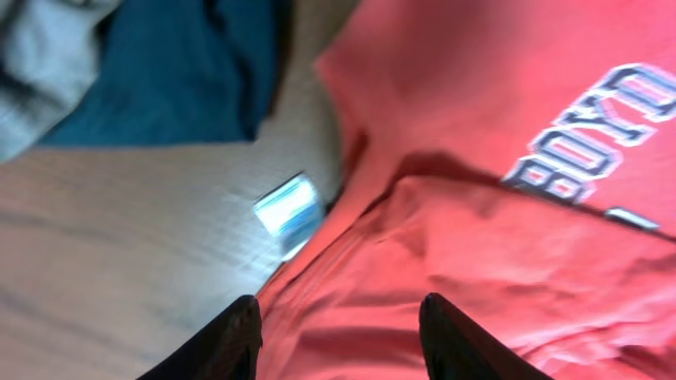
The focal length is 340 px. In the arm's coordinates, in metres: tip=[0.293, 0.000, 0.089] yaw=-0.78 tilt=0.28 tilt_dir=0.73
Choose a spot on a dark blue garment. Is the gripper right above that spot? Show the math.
Dark blue garment: pixel (182, 90)
Going straight down, the gripper lands at: (336, 228)
Gap right in the image ~ -0.065 m
Gap up in the image ~ 0.066 m
Image right, in the arm's axes = (cos(yaw), sin(yaw)) = (cos(-0.78), sin(-0.78)) = (0.711, -0.703)
Image up, in the arm's axes = (-sin(yaw), cos(yaw)) = (0.703, 0.711)
Move = gap right * image right + gap up * image up = -0.065 * (0.711, -0.703) + 0.066 * (0.703, 0.711) = (0.000, 0.093) m
Target = tip + move = (0.293, 0.000) + (0.000, 0.093) = (0.293, 0.093) m
Length of the move = sqrt(0.000**2 + 0.093**2) = 0.093 m
Lined up (within 0.02 m)? 0.093 >= 0.02, so no
